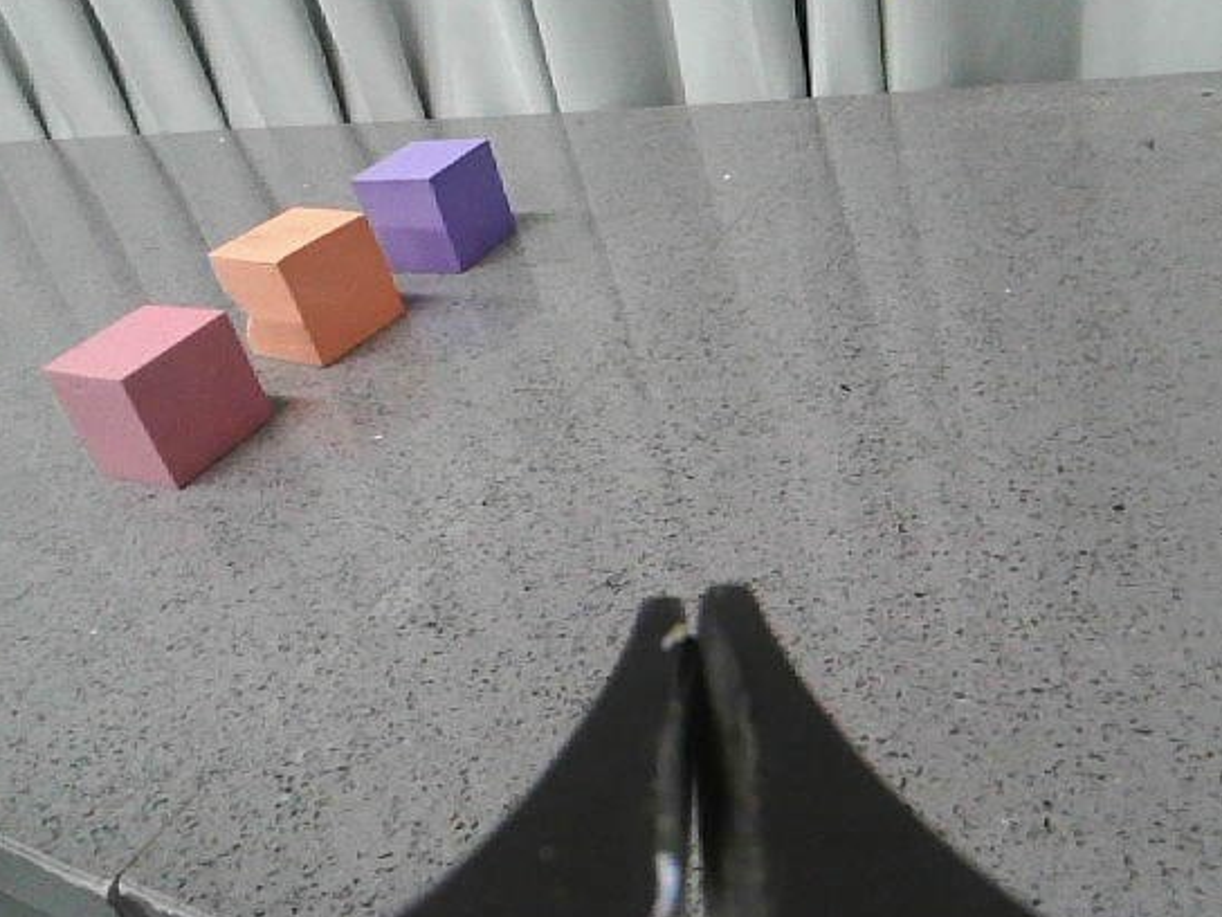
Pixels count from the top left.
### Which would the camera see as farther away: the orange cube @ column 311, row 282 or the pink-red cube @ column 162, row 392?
The more distant is the orange cube.

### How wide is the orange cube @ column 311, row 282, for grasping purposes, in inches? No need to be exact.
3 in wide.

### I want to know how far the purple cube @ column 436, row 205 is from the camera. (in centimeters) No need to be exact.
About 62 cm.

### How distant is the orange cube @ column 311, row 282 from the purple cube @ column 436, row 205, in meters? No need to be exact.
They're about 0.09 m apart.

